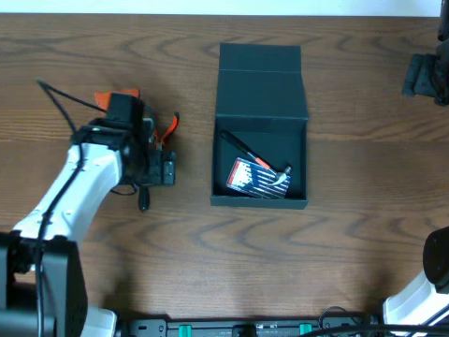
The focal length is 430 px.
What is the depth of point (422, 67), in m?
0.688
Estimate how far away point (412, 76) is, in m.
0.713
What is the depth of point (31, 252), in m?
0.454
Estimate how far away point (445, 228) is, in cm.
48.9
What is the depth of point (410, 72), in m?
0.714
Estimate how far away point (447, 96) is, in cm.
66.6
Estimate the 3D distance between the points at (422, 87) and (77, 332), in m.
0.610
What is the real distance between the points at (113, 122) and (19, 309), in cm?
31.8
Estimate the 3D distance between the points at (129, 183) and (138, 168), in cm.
6.2
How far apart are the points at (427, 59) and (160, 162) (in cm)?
48.3
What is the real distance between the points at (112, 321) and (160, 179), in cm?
25.0
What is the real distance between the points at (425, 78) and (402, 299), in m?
0.348
